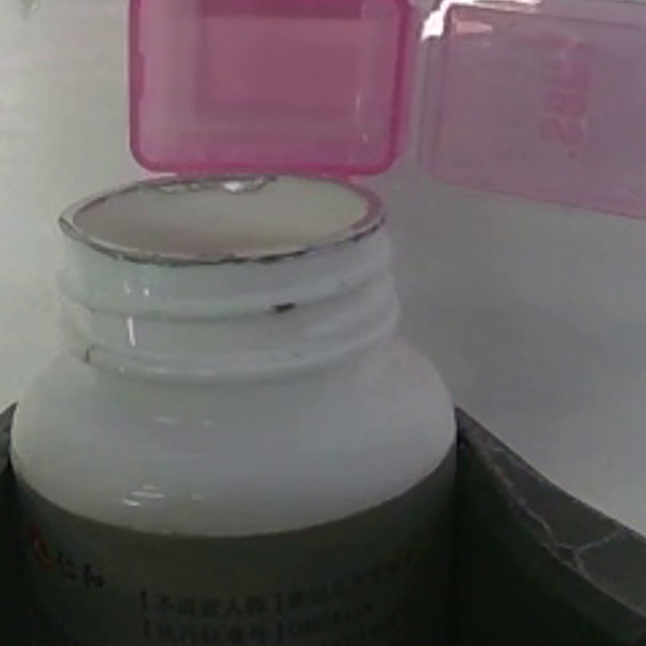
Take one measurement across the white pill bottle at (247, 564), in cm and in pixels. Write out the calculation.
Actual size ≈ 4.5 cm
Opposite edges: (31, 564), (447, 564)
Size in pixels = 447 - 31 = 416 px
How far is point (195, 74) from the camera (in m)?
0.144
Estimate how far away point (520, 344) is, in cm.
18.7
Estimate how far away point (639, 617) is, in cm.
7.6
